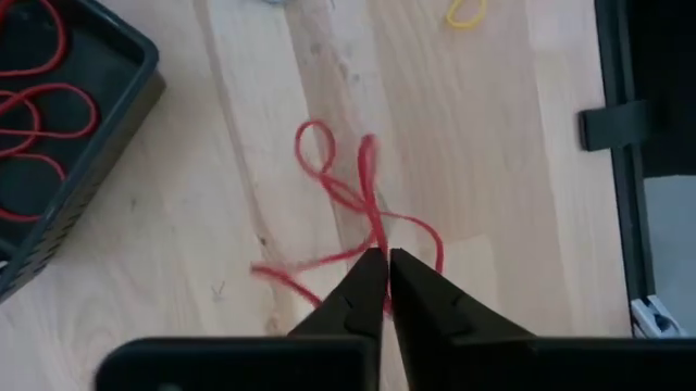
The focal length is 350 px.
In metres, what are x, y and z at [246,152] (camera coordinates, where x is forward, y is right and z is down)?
(0.209, -0.062, -0.028)

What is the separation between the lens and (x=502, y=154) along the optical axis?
0.227m

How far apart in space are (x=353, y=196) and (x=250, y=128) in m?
0.074

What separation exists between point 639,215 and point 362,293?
0.858 ft

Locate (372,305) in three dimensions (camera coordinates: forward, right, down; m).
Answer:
(0.070, 0.004, 0.021)

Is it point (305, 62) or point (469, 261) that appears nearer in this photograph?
point (305, 62)

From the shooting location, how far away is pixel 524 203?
233 mm

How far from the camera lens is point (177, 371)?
36 millimetres

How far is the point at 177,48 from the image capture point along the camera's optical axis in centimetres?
19.8

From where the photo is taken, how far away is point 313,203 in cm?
21.8

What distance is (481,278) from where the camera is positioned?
236 millimetres

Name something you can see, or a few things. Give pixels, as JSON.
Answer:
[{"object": "red rubber band", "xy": [373, 212]}]

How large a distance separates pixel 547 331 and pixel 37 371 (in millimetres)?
331

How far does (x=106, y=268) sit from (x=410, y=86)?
0.214 meters

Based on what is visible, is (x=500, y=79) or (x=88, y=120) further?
(x=500, y=79)

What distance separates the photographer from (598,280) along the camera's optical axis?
24.7cm

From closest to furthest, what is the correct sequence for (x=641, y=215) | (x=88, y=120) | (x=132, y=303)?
1. (x=88, y=120)
2. (x=132, y=303)
3. (x=641, y=215)

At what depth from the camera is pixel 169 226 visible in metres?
0.210
